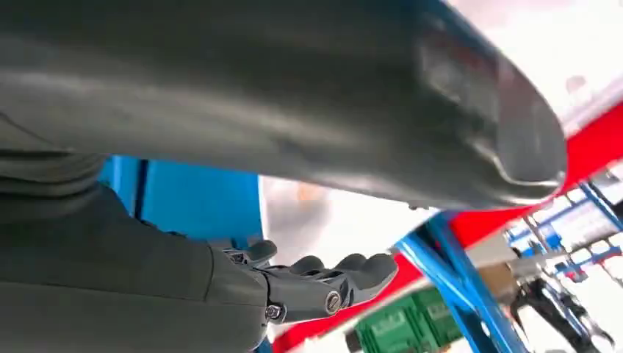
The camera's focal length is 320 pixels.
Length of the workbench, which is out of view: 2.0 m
Prompt: how far between pixel (433, 260) and the blue post at pixel (459, 284)
Response: 37 mm

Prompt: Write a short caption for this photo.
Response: Dark robot hand near blue and red framework

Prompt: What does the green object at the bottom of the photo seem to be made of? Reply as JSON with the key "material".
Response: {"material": "plastic"}

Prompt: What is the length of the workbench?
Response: 2.0 m

Prompt: What depth does the camera see the blue post at pixel (459, 284) at?
Response: 361 mm

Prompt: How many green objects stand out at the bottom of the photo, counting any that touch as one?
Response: One

Prompt: How far apart, point to point, are pixel (445, 257) and pixel (489, 305)?
Response: 66 mm

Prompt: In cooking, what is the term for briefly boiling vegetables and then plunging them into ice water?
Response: Blanching

